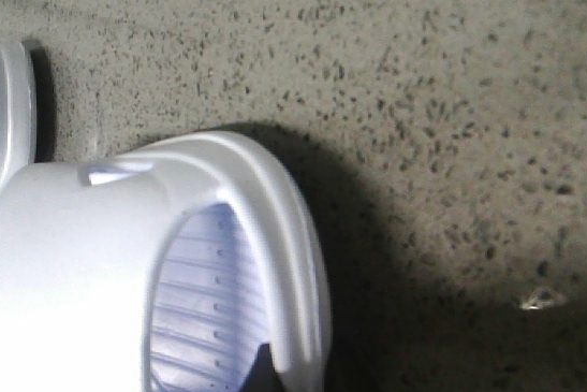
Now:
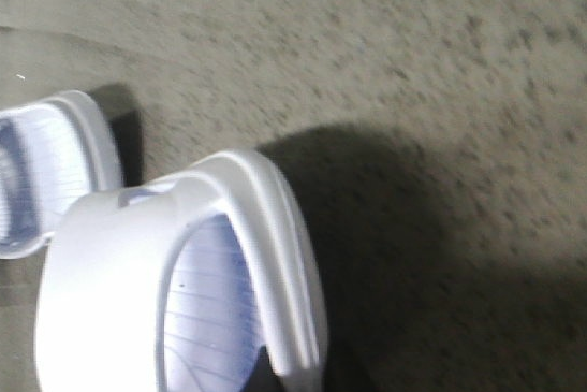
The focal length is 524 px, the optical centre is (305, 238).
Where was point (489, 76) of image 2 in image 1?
out of view
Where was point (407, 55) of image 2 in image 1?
out of view
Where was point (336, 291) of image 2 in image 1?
hidden
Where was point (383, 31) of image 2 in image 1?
out of view
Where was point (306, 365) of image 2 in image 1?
moved
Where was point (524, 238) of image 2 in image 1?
[444, 154]
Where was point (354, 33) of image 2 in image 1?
out of view
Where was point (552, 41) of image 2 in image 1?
out of view
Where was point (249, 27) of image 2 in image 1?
out of view
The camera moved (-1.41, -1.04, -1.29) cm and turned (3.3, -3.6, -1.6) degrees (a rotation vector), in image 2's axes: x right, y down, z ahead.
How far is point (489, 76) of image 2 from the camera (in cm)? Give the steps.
Match in image 1: out of view, so can't triangulate
Estimated depth ≈ 12.9 cm
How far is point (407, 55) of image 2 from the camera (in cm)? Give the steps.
Match in image 1: out of view, so can't triangulate
Estimated depth ≈ 14.8 cm
